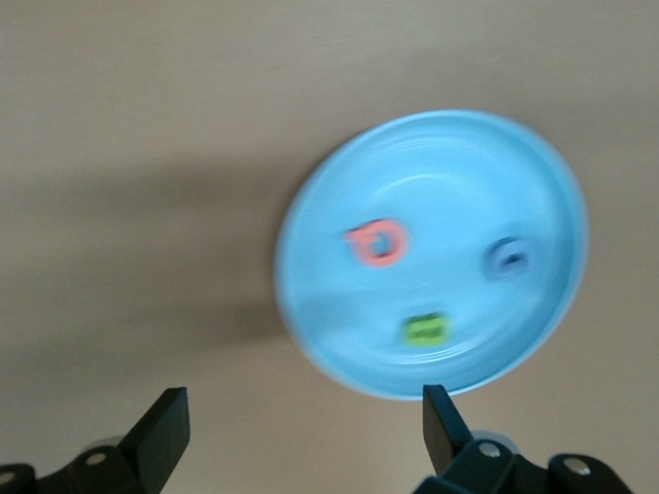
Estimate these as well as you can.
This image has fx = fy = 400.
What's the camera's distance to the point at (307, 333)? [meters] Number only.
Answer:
0.265
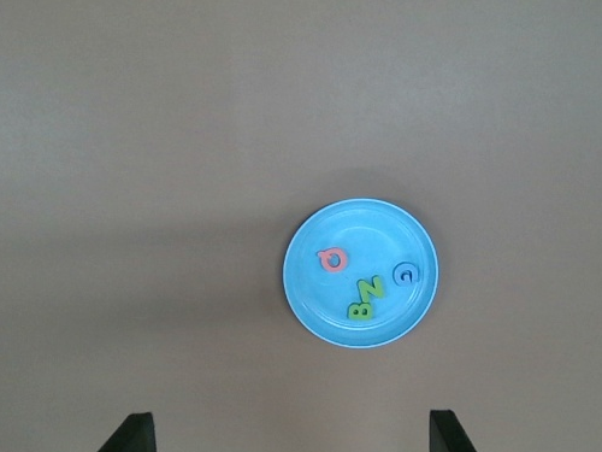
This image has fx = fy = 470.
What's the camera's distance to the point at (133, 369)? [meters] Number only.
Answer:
0.652
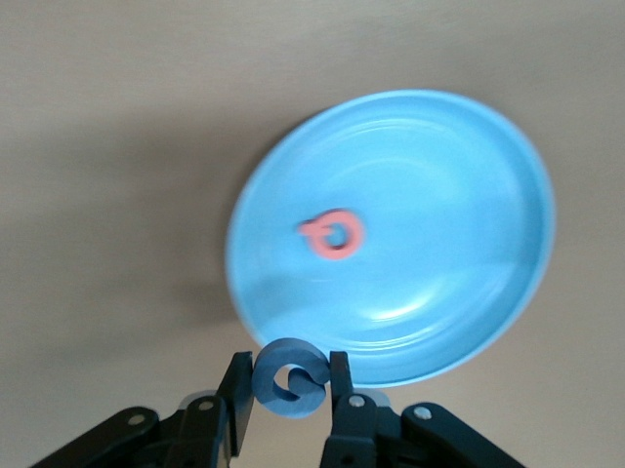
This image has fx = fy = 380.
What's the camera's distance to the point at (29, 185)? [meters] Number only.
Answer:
0.212
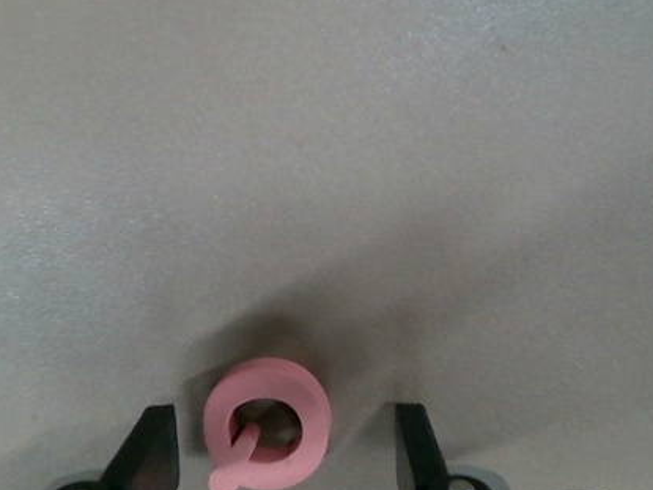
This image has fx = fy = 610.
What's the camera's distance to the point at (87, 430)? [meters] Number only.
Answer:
0.168
